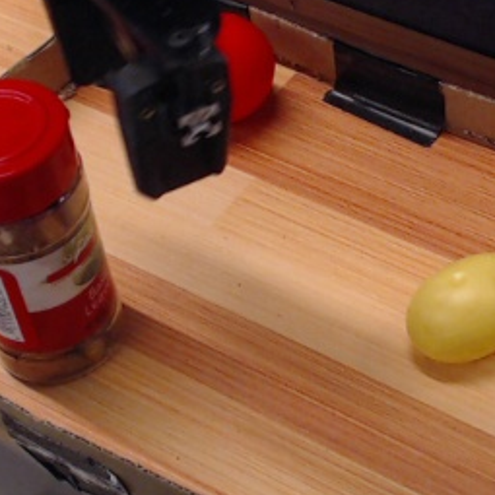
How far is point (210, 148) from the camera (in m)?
0.343
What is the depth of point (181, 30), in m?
0.293
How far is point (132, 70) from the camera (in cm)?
30.4
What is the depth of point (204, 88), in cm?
30.3
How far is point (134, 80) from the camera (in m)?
0.302
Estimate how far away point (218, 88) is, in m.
0.315
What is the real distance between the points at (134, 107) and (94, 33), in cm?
7.3
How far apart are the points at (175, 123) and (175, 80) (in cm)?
1.5
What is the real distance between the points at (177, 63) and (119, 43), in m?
0.084
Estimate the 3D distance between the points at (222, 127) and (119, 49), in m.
0.068
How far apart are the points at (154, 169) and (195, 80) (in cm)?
4.0
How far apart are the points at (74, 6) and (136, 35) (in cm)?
5.0
